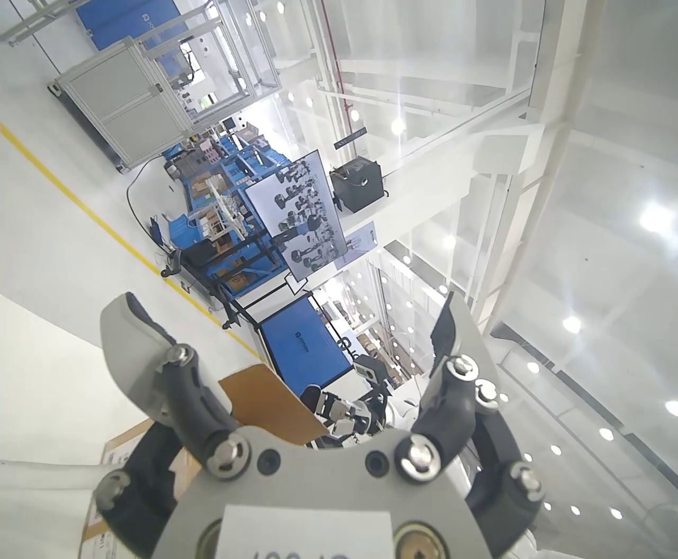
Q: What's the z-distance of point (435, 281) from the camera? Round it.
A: 32 feet
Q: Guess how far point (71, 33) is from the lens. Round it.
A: 11 feet
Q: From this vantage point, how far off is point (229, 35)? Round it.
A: 8 feet
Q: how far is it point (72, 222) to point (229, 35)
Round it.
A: 8 feet
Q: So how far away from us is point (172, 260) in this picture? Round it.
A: 8 feet
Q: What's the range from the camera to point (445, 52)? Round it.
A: 22 feet
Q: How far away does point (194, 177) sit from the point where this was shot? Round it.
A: 18 feet
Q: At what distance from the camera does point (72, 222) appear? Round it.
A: 5 feet
